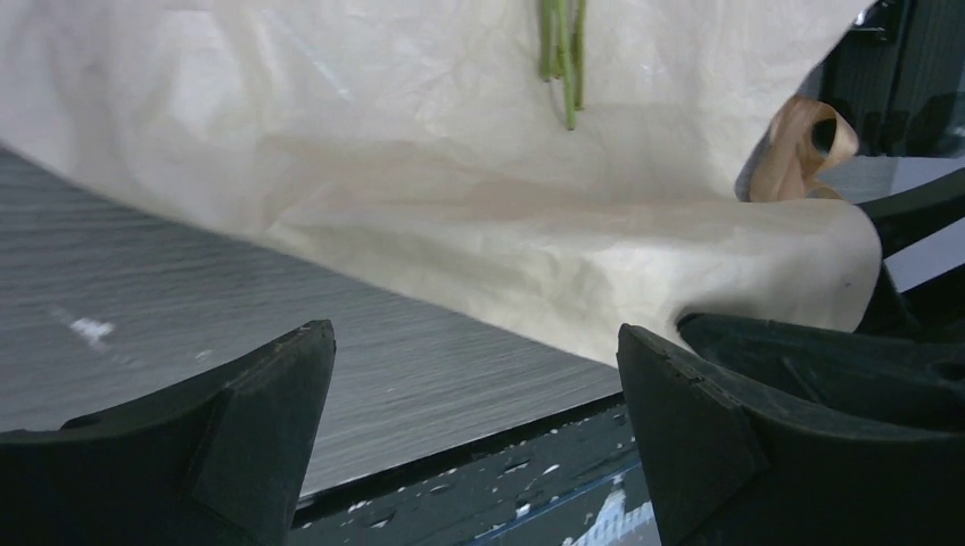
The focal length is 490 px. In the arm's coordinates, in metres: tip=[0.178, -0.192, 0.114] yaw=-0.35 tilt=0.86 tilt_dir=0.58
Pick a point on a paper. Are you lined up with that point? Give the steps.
Paper: pixel (336, 130)
Going straight down, the gripper lands at: (349, 275)
Gap right in the picture ≈ -0.004 m
Gap up in the picture ≈ 0.066 m
Picture right, in the arm's axes = (cos(yaw), sin(yaw)) = (cos(-0.35), sin(-0.35)) = (0.939, -0.343)
Picture up, in the arm's axes = (-sin(yaw), cos(yaw)) = (0.343, 0.939)
Move = gap right × picture right + gap up × picture up = -0.004 × (0.939, -0.343) + 0.066 × (0.343, 0.939) = (0.019, 0.063) m
Target = tip + move = (0.178, -0.192) + (0.019, 0.063) = (0.197, -0.129) m
Length of the move = √(0.019² + 0.063²) = 0.066 m
Lined up (within 0.02 m)? 0.066 ≥ 0.02, so no
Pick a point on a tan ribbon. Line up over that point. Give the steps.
Tan ribbon: pixel (785, 181)
Going straight down, the gripper lands at: (349, 275)
Gap right in the picture ≈ 0.355 m
Gap up in the picture ≈ 0.038 m
Picture right, in the arm's axes = (cos(yaw), sin(yaw)) = (cos(-0.35), sin(-0.35)) = (0.939, -0.343)
Picture up, in the arm's axes = (-sin(yaw), cos(yaw)) = (0.343, 0.939)
Move = gap right × picture right + gap up × picture up = 0.355 × (0.939, -0.343) + 0.038 × (0.343, 0.939) = (0.346, -0.086) m
Target = tip + move = (0.178, -0.192) + (0.346, -0.086) = (0.524, -0.278) m
Length of the move = √(0.346² + (-0.086)²) = 0.357 m
Lined up to begin with (within 0.02 m)? 0.357 ≥ 0.02, so no
